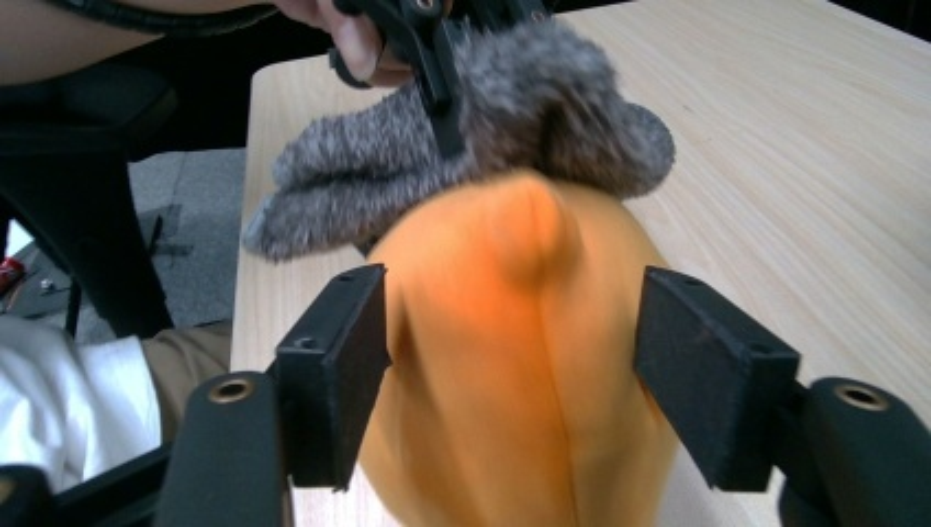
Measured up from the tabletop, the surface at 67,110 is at 2.1 inches.
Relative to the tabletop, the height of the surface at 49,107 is 2.2 inches.
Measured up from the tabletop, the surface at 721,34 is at 0.0 inches.
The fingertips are 4.6 inches off the tabletop.
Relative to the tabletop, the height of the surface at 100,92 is 2.2 inches.
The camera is 8.0 inches above the tabletop.
